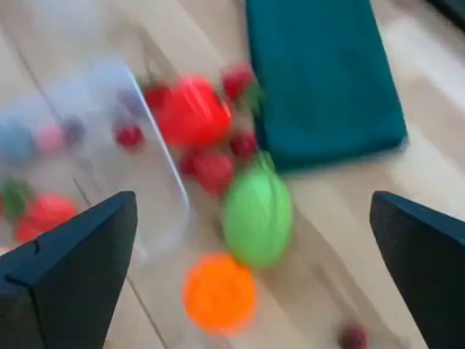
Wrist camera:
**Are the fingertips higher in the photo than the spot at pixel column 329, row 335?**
Yes.

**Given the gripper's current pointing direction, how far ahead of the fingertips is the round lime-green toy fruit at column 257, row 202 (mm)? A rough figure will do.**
About 132 millimetres along the axis.

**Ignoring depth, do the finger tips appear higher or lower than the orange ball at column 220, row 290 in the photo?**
In the photo, the finger tips appear higher than the orange ball at column 220, row 290.

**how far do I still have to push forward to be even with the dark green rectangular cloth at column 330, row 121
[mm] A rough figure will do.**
Close to 199 millimetres.

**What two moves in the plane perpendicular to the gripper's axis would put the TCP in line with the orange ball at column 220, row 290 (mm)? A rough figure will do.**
Aligning the claw with the orange ball at column 220, row 290 in the gripper frame takes 18 millimetres left and 123 millimetres down.

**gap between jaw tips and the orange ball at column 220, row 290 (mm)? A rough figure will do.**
Around 161 millimetres to the orange ball at column 220, row 290.

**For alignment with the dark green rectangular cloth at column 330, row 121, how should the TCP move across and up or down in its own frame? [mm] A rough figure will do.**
Move the gripper 72 millimetres right and 33 millimetres down.

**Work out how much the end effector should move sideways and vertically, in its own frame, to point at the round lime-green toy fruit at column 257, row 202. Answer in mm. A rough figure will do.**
The sideways and vertical offset from the gripper's axis to the round lime-green toy fruit at column 257, row 202 is 8 millimetres right and 73 millimetres down.

